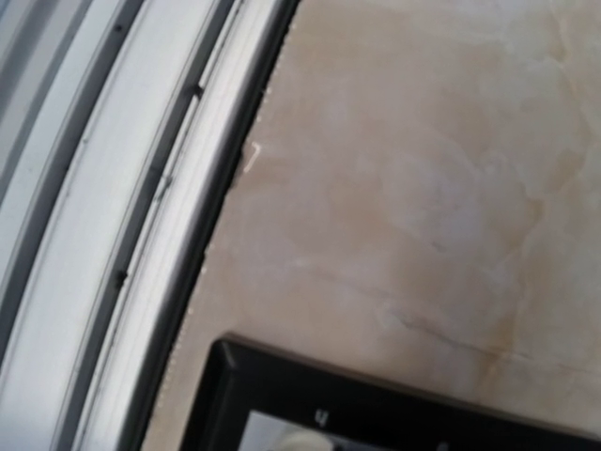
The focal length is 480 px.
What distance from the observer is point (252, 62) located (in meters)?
0.14

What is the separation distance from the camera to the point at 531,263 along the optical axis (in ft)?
0.43

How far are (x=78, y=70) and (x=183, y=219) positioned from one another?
5.8 centimetres

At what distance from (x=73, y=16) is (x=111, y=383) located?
0.11m

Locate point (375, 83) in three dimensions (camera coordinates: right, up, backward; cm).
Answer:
(2.4, 4.3, -13.9)

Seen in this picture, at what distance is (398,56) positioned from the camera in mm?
141

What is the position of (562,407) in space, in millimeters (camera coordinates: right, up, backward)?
(80, -54, -127)

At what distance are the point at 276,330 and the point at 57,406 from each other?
0.218 ft

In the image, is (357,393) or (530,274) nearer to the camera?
(357,393)

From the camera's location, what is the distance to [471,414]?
4.39 inches

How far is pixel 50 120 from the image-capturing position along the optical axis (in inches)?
5.27

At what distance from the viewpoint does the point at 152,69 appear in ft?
0.45

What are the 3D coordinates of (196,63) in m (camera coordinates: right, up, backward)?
(-0.030, 0.049, -0.138)

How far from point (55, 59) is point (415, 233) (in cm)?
12.2

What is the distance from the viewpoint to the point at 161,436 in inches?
4.81

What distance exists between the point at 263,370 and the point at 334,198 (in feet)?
0.17

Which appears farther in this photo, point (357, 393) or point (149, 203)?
point (149, 203)

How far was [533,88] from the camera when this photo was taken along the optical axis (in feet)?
0.46

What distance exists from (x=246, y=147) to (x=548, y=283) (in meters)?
0.10

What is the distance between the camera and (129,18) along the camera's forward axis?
0.14 meters
